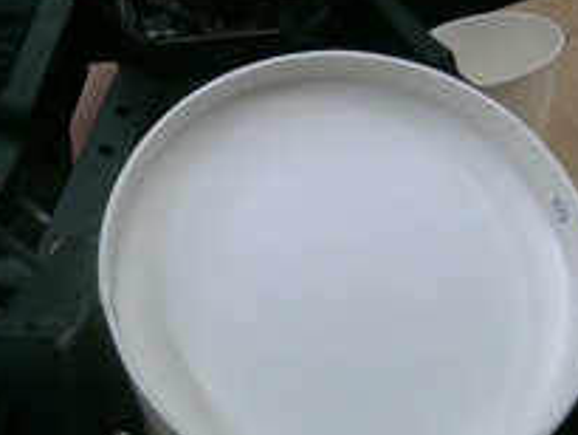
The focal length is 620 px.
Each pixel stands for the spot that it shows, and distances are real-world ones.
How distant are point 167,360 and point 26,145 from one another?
0.081 m

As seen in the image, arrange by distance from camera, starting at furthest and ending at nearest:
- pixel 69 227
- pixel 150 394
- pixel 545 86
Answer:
pixel 545 86 > pixel 69 227 > pixel 150 394

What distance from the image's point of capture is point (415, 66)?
82 millimetres

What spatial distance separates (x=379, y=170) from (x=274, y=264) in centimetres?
1.9

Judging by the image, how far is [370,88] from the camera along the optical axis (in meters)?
0.084

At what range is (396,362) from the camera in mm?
69

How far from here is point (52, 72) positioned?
0.438ft

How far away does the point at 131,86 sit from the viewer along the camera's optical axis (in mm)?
138

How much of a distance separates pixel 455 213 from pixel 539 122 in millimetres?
253

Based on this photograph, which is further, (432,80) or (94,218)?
(94,218)

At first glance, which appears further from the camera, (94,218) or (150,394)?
(94,218)

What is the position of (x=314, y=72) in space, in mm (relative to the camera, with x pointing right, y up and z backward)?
(3, 20, -84)

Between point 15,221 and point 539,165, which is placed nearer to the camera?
point 539,165

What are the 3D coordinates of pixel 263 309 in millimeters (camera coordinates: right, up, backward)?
(-3, -11, -72)

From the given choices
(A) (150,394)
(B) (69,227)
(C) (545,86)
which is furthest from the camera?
(C) (545,86)

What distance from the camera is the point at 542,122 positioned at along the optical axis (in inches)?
12.20

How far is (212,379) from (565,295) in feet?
0.140

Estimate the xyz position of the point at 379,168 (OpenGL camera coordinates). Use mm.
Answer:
(12, 6, -81)

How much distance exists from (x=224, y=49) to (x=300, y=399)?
98 mm

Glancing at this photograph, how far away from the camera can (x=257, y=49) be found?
0.479 feet

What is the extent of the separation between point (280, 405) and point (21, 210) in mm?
86

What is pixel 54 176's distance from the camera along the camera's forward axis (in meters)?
0.141

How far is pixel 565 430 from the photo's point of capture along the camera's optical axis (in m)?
0.082
